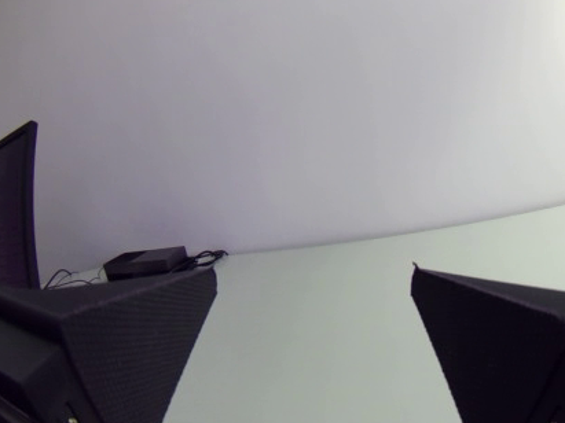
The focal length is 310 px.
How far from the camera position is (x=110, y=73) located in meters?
0.847

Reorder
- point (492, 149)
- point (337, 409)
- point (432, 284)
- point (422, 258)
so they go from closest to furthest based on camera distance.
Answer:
1. point (432, 284)
2. point (337, 409)
3. point (422, 258)
4. point (492, 149)

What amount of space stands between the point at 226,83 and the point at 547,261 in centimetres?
83.7

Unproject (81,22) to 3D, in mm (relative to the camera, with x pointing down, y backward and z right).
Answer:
(-686, -835, -782)

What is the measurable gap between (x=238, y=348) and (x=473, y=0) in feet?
3.064

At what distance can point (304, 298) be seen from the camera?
1.753 ft

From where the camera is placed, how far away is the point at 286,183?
0.796m

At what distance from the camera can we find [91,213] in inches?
38.68

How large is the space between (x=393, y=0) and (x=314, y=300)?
720 millimetres

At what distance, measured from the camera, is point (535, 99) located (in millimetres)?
579

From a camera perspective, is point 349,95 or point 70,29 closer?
point 349,95

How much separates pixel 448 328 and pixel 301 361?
32.3 centimetres

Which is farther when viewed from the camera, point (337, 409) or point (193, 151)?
point (193, 151)

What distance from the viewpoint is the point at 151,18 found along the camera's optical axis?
2.533ft

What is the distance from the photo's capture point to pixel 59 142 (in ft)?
3.174

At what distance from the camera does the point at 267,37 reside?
0.715 metres

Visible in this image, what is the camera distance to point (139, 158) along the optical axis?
0.882 meters

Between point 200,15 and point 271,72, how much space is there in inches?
11.42

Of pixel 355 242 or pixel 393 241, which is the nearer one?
pixel 393 241

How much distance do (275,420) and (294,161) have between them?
0.614 meters

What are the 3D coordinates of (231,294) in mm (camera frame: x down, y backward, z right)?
(168, -613, -104)

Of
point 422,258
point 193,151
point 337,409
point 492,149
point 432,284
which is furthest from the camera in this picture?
point 193,151

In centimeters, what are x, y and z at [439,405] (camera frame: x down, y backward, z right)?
(19.0, -22.9, 14.4)
